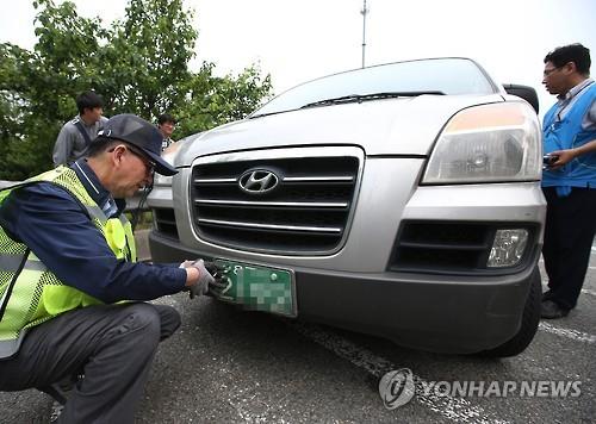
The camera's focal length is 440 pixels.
- Please tell me how long the van hood is.
A) 1.35 m
B) 2.12 m
C) 0.87 m
- A) 1.35 m
- What's the end-to-end length of the front bumper?
A) 0.67 m
B) 1.37 m
C) 0.33 m
- B) 1.37 m
- What would the green license plate at (258, 287) measure tip to tip?
A) 3.98 m
B) 1.81 m
C) 0.82 m
D) 0.37 m
- D) 0.37 m
- Let me know the length of the van windshield.
A) 0.57 m
B) 0.92 m
C) 2.36 m
D) 1.47 m
- D) 1.47 m
- Depth-wise, which is further back, the van windshield or the van hood?
A) the van hood
B) the van windshield
- B) the van windshield
